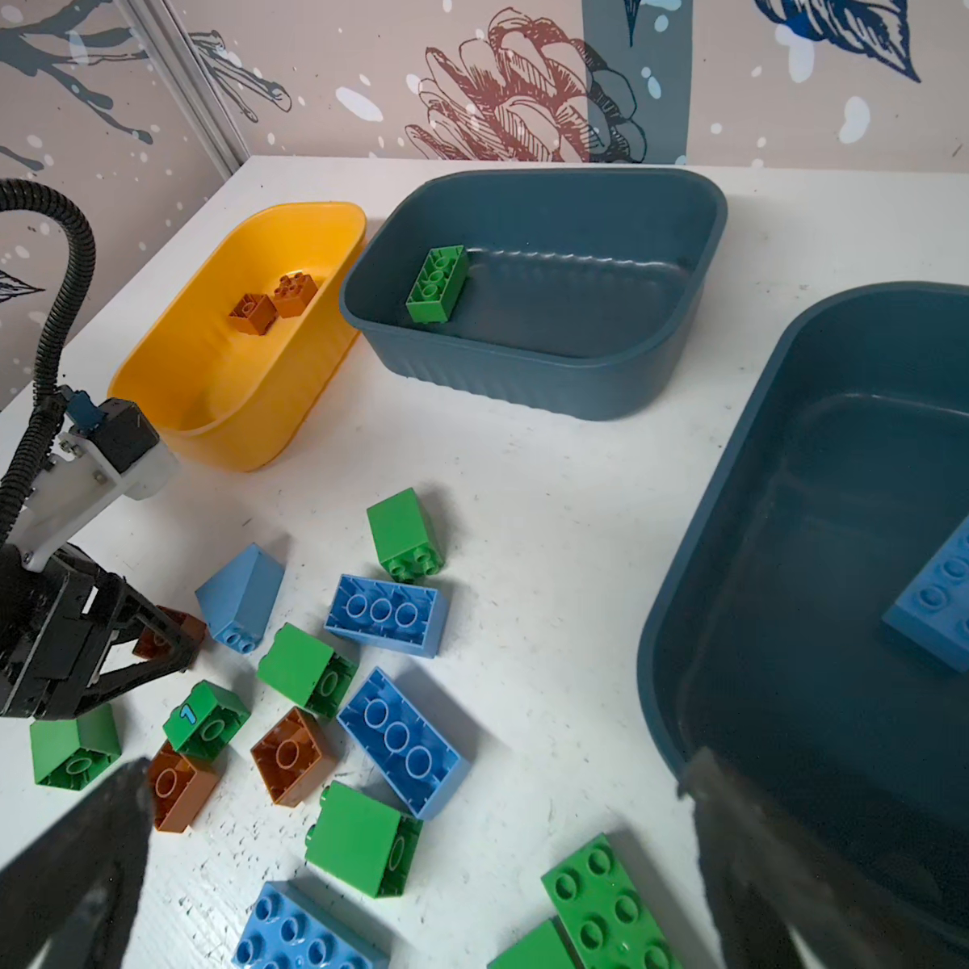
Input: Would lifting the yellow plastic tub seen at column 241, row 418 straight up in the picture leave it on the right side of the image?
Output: No.
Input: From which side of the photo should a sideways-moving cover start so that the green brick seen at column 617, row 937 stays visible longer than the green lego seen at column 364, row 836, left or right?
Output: Left.
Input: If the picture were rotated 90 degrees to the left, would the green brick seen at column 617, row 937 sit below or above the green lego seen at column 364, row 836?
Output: Above.
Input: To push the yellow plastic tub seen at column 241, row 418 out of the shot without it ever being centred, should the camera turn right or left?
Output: Right.
